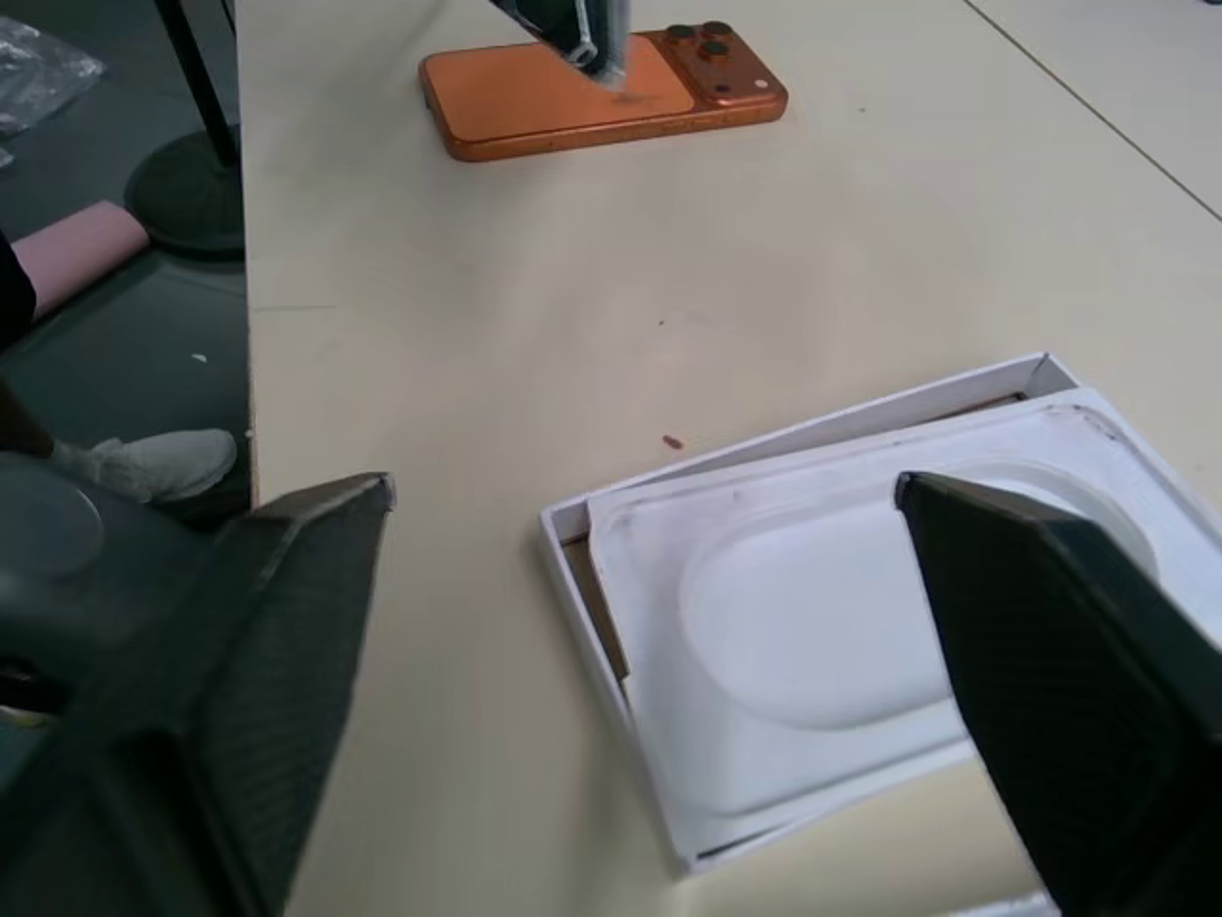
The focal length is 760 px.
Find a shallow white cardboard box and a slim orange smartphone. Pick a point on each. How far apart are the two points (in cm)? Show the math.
Shallow white cardboard box: at (1028, 377), depth ~ 25.5 cm
Slim orange smartphone: at (510, 100), depth ~ 32.2 cm
Difference in the image plane ~ 22.3 cm
Depth difference = 32.2 - 25.5 = 6.7 cm
Distance = sqrt(difference in the image plane**2 + depth difference**2) = sqrt(22.3**2 + 6.7**2) = 23.3 cm
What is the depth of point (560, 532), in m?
0.21
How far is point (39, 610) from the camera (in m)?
0.32
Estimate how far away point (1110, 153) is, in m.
0.36
